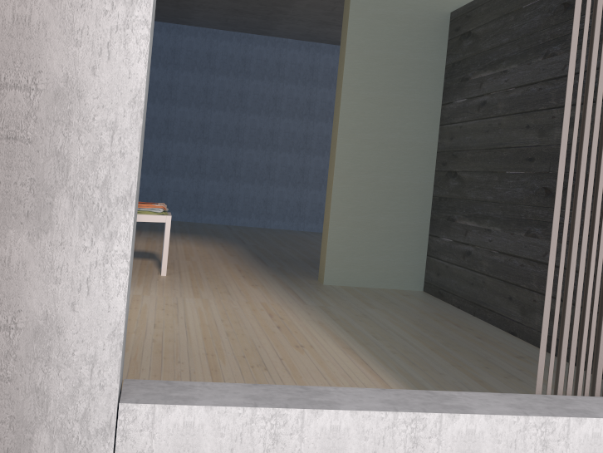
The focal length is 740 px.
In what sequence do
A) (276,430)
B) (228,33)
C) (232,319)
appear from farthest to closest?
(228,33), (232,319), (276,430)

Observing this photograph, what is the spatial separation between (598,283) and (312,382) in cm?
123

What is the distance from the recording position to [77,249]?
5.15 feet

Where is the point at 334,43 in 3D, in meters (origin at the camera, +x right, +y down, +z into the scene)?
(0.48, -2.66, 10.61)

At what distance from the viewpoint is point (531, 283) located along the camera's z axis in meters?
4.06

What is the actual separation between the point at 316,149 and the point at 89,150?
367 inches

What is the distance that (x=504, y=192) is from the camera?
4453 millimetres

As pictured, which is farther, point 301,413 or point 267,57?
point 267,57

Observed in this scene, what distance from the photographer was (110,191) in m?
1.57

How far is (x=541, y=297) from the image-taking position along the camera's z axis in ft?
12.9

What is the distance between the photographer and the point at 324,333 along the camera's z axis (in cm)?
379

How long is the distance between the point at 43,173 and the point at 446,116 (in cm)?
432

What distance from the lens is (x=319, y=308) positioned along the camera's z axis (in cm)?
450

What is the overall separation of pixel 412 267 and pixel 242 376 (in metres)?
3.00

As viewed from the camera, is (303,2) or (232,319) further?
(303,2)

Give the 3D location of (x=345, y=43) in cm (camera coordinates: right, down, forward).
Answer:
(33, -136, 544)

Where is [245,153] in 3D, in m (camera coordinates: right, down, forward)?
(-0.81, -1.06, 10.61)

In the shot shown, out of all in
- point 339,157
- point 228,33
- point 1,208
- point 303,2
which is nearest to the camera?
point 1,208

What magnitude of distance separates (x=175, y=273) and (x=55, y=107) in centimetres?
396

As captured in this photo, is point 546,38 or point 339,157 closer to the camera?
point 546,38

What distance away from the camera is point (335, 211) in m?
5.52

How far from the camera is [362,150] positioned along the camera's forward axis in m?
5.51

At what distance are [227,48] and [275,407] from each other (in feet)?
30.5
